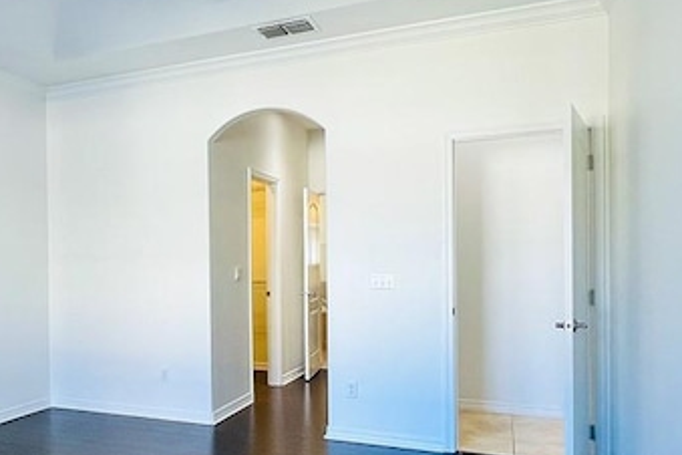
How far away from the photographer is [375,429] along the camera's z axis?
4.34 m

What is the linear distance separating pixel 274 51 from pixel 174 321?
223 cm

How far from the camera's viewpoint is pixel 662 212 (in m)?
2.70

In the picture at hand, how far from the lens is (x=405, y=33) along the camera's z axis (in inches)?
173

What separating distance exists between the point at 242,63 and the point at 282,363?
311 cm

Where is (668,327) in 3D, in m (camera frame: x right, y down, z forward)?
(1.22, 0.39, 2.60)

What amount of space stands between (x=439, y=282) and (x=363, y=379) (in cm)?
87

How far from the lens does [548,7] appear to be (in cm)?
418

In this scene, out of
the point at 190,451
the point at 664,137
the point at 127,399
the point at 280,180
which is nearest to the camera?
the point at 664,137

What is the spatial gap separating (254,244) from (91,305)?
7.95 ft

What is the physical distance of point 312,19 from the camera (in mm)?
4069

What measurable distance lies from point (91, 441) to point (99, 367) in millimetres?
999

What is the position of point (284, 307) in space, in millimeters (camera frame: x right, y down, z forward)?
(-609, 829, 6311)

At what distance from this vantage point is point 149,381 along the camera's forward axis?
15.8ft

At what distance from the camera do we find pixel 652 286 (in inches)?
114

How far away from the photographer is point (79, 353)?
16.3 feet

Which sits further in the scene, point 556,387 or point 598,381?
point 556,387

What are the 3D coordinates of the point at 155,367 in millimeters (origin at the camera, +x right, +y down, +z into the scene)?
(-1534, 1156, 4810)

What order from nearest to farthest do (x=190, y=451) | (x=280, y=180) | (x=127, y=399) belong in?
(x=190, y=451) < (x=127, y=399) < (x=280, y=180)

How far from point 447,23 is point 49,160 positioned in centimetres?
344

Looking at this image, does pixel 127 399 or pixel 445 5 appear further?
pixel 127 399

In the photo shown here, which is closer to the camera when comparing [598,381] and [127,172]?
[598,381]

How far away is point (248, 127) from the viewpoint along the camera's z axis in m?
5.58
